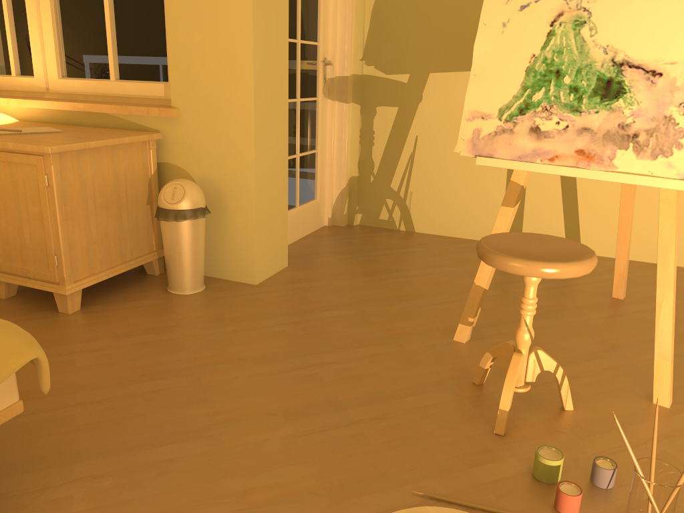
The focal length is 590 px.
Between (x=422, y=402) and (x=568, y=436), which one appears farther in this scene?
(x=422, y=402)

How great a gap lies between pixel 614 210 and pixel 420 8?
1701mm

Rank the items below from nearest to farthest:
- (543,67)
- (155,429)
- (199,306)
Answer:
(155,429)
(543,67)
(199,306)

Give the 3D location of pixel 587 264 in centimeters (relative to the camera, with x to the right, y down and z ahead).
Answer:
(69, 2, 165)

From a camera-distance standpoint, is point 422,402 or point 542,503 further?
point 422,402

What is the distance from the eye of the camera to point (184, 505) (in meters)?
1.46

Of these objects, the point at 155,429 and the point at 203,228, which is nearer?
the point at 155,429

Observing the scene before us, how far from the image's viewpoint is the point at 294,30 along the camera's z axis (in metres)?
3.38

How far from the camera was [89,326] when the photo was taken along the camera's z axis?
2.43m

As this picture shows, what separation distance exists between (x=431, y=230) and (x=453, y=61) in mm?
1088

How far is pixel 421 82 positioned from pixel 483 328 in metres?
1.88

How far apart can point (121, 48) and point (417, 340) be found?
2.15 meters

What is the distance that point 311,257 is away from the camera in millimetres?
3431

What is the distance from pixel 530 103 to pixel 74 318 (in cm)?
202

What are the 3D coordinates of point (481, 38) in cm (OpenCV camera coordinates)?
(53, -83, 224)

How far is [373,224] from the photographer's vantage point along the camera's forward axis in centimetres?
416

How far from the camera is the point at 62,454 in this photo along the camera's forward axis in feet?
5.37

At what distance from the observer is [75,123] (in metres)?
3.14

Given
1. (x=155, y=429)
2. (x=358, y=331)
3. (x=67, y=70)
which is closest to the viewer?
(x=155, y=429)

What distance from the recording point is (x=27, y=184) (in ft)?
8.00

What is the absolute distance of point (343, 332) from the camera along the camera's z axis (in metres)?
2.46

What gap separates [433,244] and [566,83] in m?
1.80

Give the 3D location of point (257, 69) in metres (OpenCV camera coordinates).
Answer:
(-0.38, -0.85, 2.69)
